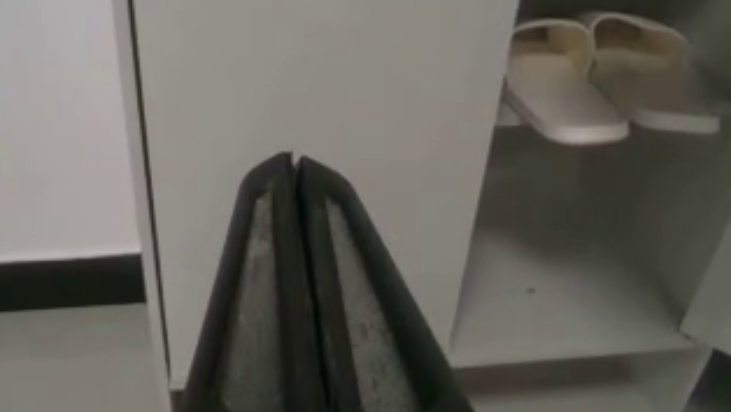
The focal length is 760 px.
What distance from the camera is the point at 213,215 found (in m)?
0.47

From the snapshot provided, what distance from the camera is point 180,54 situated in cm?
39.7

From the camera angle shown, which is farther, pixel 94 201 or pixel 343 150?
pixel 94 201

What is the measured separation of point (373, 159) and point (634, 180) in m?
0.36

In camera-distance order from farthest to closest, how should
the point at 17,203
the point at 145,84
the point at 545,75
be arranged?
the point at 17,203 > the point at 545,75 > the point at 145,84

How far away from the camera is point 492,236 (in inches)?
29.65

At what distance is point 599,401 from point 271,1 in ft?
1.72

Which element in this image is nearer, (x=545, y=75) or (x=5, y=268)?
(x=545, y=75)

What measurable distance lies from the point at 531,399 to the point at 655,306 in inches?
5.43

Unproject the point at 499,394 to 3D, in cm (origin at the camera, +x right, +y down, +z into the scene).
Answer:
(11.9, 17.4, 74.3)

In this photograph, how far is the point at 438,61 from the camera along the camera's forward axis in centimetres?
45.0

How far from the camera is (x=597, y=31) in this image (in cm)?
61.5

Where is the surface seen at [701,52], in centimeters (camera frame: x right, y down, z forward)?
(25.2, -11.8, 64.6)

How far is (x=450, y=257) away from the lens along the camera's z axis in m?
0.55

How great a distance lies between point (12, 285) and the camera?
75.8 cm

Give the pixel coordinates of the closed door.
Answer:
[331,19]

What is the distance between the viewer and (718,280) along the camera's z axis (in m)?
0.63

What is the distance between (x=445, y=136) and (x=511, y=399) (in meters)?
0.35
